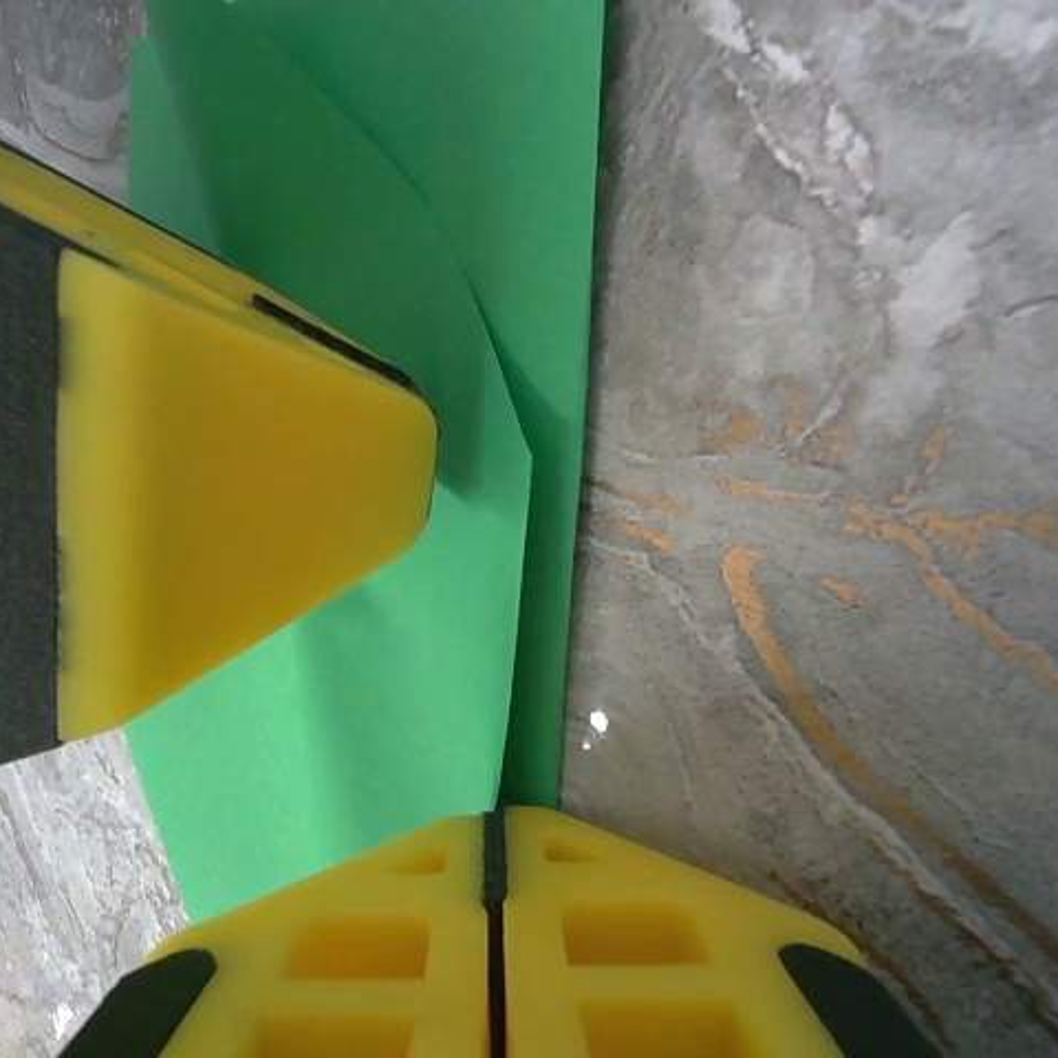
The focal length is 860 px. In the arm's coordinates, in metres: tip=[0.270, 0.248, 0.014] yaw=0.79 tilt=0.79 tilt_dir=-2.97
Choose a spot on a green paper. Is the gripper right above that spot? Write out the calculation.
Green paper: pixel (344, 732)
Spot straight below the gripper: (520, 844)
Offset right in the picture ≈ -0.024 m
Offset up in the picture ≈ 0.010 m
Picture right, in the arm's axes = (cos(yaw), sin(yaw)) = (cos(0.79), sin(0.79)) = (0.704, 0.710)
Picture up, in the arm's axes = (-sin(yaw), cos(yaw)) = (-0.710, 0.704)
Move = offset right · picture right + offset up · picture up = -0.024 · (0.704, 0.710) + 0.010 · (-0.710, 0.704) = (-0.024, -0.010) m
Target = tip + move = (0.270, 0.248) + (-0.024, -0.010) = (0.246, 0.238) m
Distance to move = √((-0.024)² + (-0.010)²) = 0.026 m
Lined up (within 0.02 m)? 0.026 ≥ 0.02, so no
